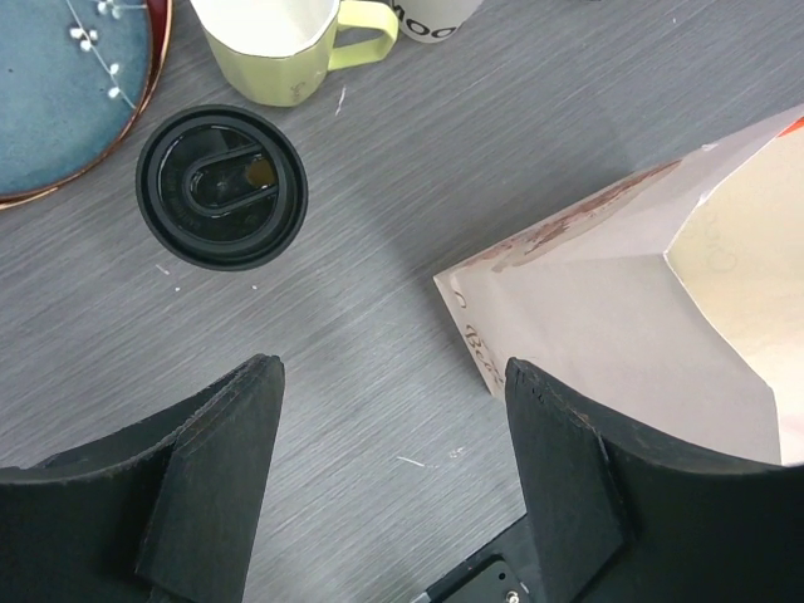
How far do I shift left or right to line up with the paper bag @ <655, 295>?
Right 0.083 m.
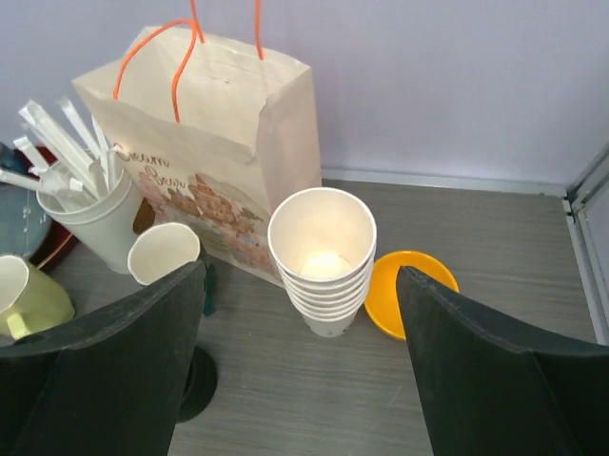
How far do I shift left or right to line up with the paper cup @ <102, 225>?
Left 0.243 m.
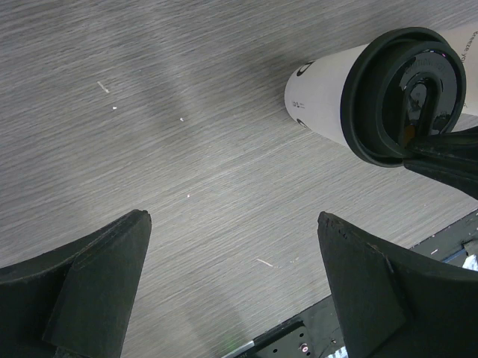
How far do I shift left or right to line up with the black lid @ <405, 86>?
Right 0.099 m.
